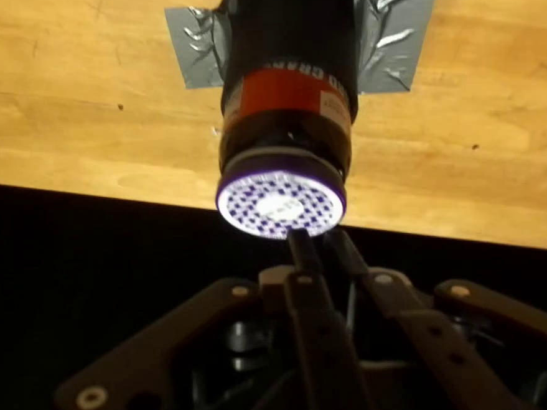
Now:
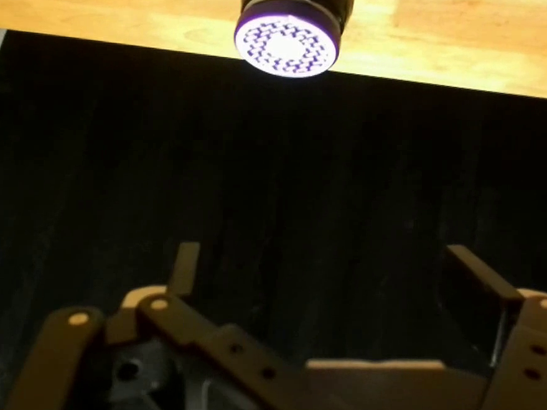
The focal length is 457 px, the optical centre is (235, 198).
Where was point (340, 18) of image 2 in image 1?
[342, 173]
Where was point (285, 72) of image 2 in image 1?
[271, 233]
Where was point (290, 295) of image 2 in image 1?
out of view
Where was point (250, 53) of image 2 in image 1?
[233, 212]
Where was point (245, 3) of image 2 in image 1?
[230, 156]
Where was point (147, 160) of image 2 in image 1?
[60, 318]
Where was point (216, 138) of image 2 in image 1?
[143, 288]
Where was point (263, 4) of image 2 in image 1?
[258, 159]
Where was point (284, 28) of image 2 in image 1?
[284, 186]
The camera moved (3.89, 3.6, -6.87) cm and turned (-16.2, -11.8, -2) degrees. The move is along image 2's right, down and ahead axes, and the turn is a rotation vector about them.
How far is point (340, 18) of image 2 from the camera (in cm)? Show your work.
In image 1: (342, 173)
Lens distortion: small
Without the rotation = (342, 173) rotated by (16.2, 11.8, 2) degrees = (462, 36)
Disparity in x = 462 - 340 = 122 px
Pixels from centre = 462 - 235 = 227 px
Depth = (focal length · move right - pixels from centre · move ahead) / disparity = (457 · 3.89 - 227 · (-6.87)) / 122 = (1777.73 - (-1559.49)) / 122 = 3337.22 / 122 = 27.4 cm
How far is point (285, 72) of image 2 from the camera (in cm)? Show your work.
In image 1: (271, 233)
Lens distortion: small
Without the rotation = (271, 233) rotated by (16.2, 11.8, 2) degrees = (372, 104)
Disparity in x = 372 - 285 = 87 px
Pixels from centre = 372 - 235 = 137 px
Depth = (focal length · move right - pixels from centre · move ahead) / disparity = (457 · 3.89 - 137 · (-6.87)) / 87 = (1777.73 - (-941.19)) / 87 = 2718.92 / 87 = 31.3 cm
